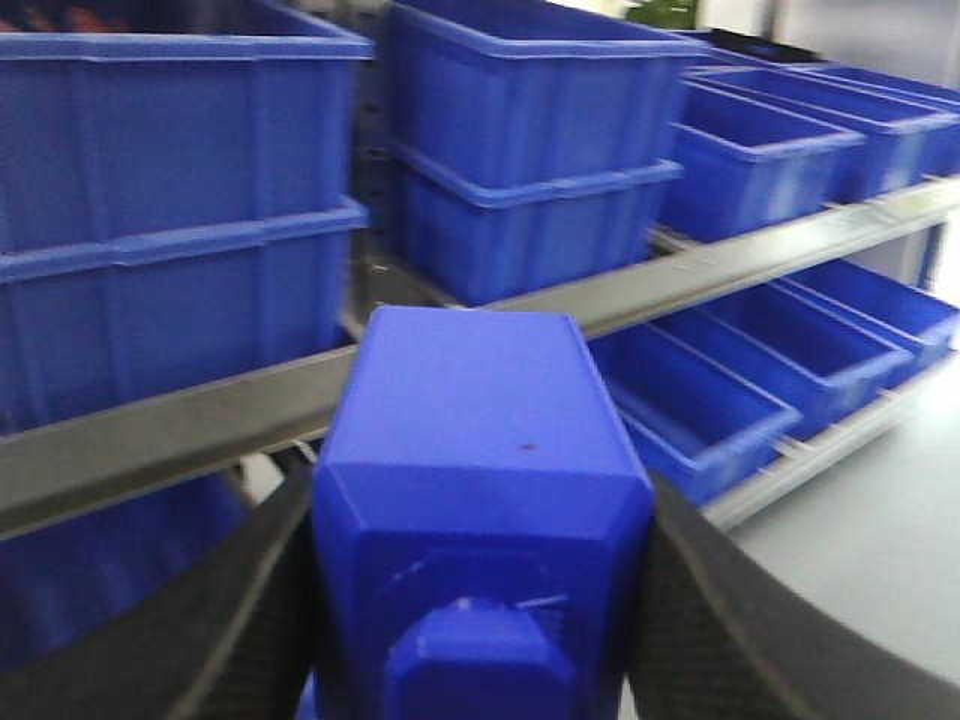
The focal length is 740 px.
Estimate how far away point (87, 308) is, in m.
0.640
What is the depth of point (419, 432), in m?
0.102
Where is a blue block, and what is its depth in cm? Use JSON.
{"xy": [828, 98], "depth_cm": 164.8}
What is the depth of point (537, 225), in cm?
96.2
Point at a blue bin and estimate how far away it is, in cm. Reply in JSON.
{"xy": [477, 585], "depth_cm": 9.1}
